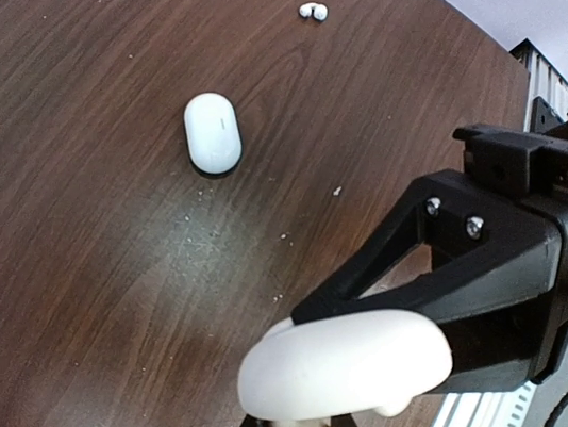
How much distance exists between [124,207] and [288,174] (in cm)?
13.3

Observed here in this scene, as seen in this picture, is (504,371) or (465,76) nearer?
(504,371)

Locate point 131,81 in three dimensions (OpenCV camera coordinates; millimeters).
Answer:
(-133, -117, 281)

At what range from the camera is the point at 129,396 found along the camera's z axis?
8.71 inches

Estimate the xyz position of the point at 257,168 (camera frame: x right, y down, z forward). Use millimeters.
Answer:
(-21, -36, 287)

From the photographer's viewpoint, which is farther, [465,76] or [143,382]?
[465,76]

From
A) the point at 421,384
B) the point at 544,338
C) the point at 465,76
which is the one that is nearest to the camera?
the point at 421,384

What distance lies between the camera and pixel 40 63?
0.27 metres

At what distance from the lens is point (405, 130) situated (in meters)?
0.33

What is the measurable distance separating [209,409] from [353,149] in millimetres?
246

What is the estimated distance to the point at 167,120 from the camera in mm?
280

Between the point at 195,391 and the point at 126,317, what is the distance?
7.4 centimetres

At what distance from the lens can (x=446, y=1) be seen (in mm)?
420

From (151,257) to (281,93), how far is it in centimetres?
17.9

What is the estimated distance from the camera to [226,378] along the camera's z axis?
0.24 meters

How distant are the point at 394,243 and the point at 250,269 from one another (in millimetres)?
159

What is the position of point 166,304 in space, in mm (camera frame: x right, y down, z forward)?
(-86, 65, 246)

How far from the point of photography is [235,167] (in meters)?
0.28

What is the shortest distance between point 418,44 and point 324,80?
0.15 m

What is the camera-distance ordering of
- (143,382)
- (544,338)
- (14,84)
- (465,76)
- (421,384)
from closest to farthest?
(421,384), (544,338), (143,382), (14,84), (465,76)

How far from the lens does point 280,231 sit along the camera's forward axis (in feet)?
0.92

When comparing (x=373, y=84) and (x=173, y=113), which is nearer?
(x=173, y=113)

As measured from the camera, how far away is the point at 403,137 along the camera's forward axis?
33.1 cm
